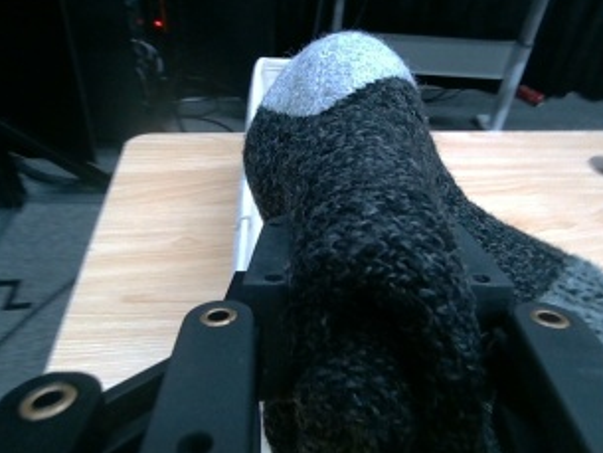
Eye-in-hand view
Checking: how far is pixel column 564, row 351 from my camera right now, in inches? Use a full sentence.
The camera is separated from pixel column 564, row 351 by 2.4 in.

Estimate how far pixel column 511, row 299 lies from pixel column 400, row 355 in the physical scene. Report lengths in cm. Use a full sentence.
The Euclidean distance from pixel column 400, row 355 to pixel column 511, row 299 measures 2.5 cm.

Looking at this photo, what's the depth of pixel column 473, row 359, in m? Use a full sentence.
Relative to the camera, pixel column 473, row 359 sits at a depth of 0.065 m.

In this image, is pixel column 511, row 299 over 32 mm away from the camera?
Yes

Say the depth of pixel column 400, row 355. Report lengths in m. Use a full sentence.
The estimated depth of pixel column 400, row 355 from the camera is 0.067 m.

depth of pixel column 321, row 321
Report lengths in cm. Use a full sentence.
Pixel column 321, row 321 has a depth from the camera of 6.9 cm.

